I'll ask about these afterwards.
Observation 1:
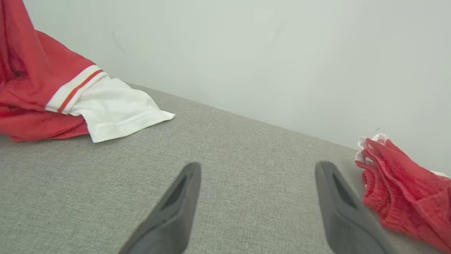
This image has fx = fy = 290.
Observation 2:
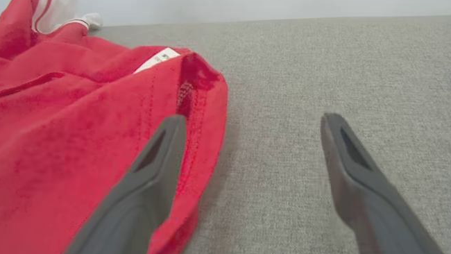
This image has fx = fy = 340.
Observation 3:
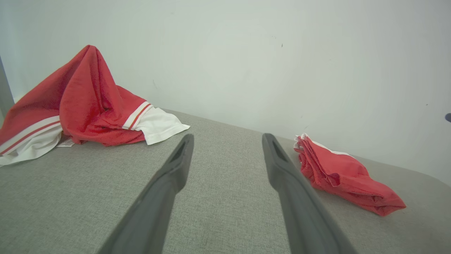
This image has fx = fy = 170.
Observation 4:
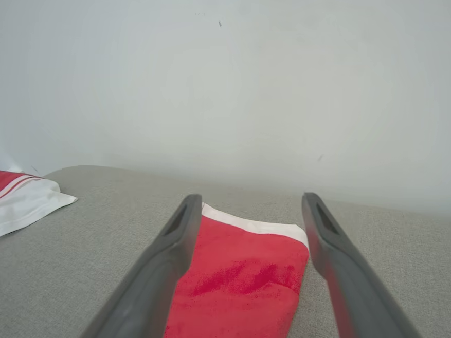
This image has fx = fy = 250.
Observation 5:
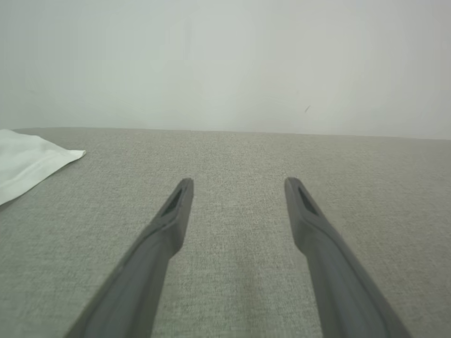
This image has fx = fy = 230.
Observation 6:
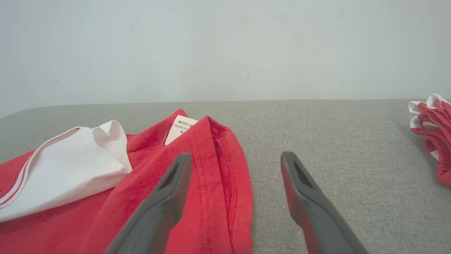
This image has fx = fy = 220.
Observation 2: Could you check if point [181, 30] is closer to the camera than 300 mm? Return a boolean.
False
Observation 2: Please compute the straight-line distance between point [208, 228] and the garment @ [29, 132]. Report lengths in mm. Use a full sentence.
Taking depth into account, point [208, 228] and the garment @ [29, 132] are 99 mm apart.
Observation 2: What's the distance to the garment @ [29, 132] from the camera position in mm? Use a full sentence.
The depth of the garment @ [29, 132] is 175 mm.
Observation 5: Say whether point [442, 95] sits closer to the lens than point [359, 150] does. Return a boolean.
False
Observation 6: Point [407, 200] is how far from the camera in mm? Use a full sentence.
The distance from the camera to point [407, 200] is 165 mm.
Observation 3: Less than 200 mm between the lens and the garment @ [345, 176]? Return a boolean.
False
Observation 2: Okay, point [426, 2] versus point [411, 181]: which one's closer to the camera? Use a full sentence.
Measured from the camera, the closer of point [426, 2] and point [411, 181] is point [411, 181].
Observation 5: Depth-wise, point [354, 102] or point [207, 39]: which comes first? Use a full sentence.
Point [354, 102] and point [207, 39] differ in depth, and the closer of them is point [207, 39].
